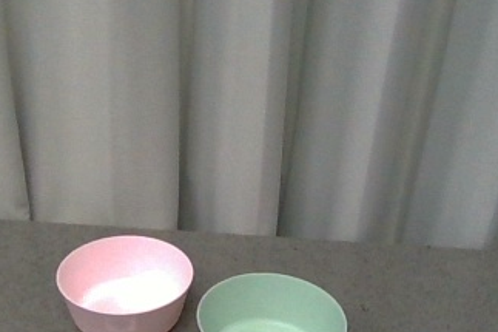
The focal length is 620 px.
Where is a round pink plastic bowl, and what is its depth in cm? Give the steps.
Location: (125, 286)
Endpoints: (60, 290), (187, 290)
Apparent size = 187 - 60 = 127 px
Actual size: about 11.2 cm
Distance = focal length * actual size / apparent size = 620 * 11.2 / 127 = 54.7 cm
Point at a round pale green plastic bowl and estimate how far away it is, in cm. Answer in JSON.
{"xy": [272, 329], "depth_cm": 53.5}
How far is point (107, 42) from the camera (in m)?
0.591
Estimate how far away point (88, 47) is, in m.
0.600
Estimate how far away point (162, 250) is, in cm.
58.7
